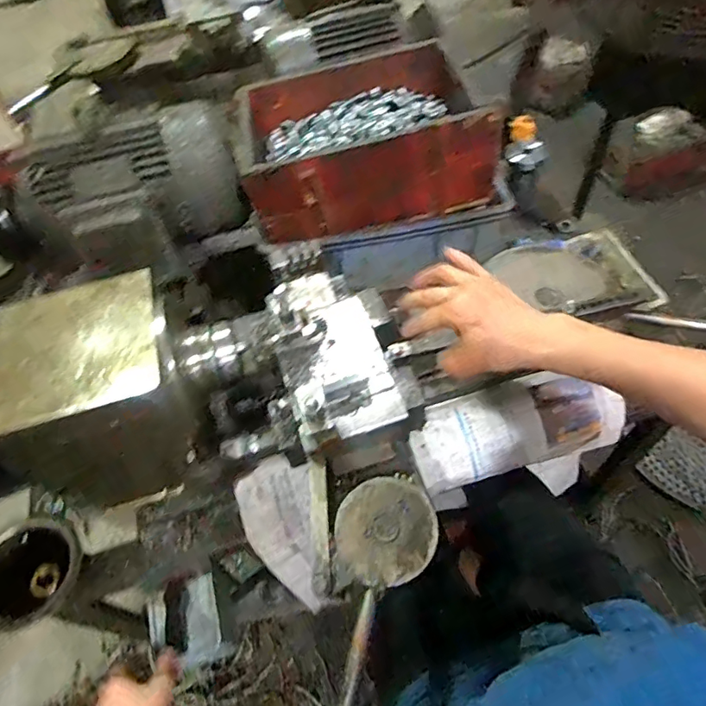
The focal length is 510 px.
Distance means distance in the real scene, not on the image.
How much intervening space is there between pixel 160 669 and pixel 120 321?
0.388 metres

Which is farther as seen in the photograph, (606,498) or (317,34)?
(606,498)

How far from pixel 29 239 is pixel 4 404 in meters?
0.400

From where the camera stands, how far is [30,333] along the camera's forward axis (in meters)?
0.518

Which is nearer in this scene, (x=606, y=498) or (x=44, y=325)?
(x=44, y=325)

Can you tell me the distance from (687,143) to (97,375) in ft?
7.758

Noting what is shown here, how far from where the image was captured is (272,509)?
27.09 inches

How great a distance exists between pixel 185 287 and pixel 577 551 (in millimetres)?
678

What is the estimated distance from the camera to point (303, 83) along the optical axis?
0.871 meters

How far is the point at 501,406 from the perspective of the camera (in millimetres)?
713

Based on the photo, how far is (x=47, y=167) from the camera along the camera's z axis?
70.7cm

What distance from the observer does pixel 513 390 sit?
0.713 m

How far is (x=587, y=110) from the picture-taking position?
230.3 cm

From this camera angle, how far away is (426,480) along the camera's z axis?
69.6cm

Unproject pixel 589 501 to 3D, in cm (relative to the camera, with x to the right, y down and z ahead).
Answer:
(58.4, 36.7, 126.8)

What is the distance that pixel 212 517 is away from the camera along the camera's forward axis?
0.716m

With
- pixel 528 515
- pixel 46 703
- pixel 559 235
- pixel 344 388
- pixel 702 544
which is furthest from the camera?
pixel 702 544

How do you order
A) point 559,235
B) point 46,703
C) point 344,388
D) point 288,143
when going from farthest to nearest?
point 46,703 → point 559,235 → point 288,143 → point 344,388

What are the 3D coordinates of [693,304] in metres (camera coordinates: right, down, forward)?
(1.143, -0.164, 1.727)

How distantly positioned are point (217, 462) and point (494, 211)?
21.96 inches

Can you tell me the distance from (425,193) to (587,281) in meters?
0.267

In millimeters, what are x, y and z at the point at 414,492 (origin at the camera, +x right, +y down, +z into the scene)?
(62, 141, 519)
